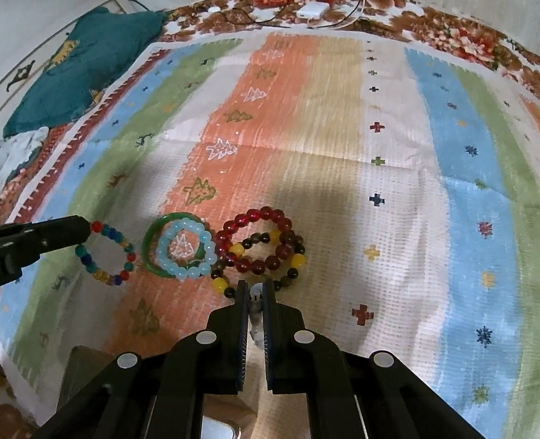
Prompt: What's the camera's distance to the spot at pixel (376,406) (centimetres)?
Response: 5.2 centimetres

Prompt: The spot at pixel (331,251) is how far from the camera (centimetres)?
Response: 22.5 centimetres

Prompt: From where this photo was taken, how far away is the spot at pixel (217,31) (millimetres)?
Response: 584 millimetres

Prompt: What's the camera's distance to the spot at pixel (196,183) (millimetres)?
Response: 287 millimetres

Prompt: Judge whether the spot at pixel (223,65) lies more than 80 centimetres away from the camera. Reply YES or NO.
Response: NO

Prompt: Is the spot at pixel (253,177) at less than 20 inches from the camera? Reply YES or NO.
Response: YES

